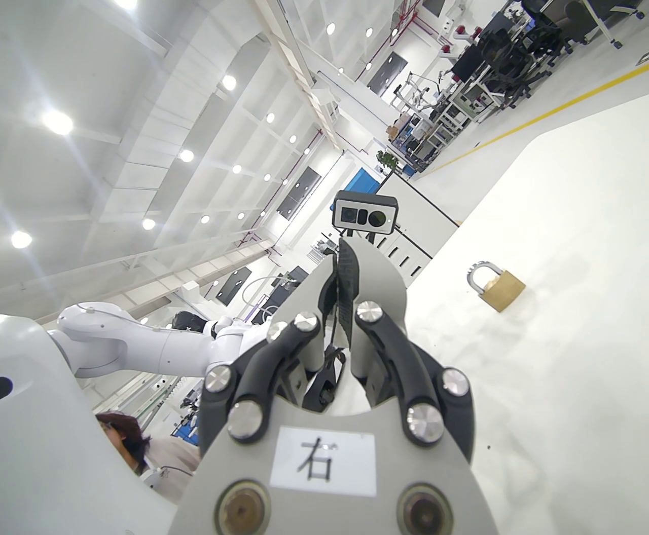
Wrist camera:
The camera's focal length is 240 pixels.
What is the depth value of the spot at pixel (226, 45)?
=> 3.33 m
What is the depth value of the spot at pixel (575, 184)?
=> 0.31 m
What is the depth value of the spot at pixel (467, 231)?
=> 0.52 m
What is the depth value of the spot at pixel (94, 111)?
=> 2.64 m
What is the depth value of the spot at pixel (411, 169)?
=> 6.72 m
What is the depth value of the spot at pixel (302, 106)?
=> 6.18 m
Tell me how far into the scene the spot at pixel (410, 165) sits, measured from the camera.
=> 6.61 m
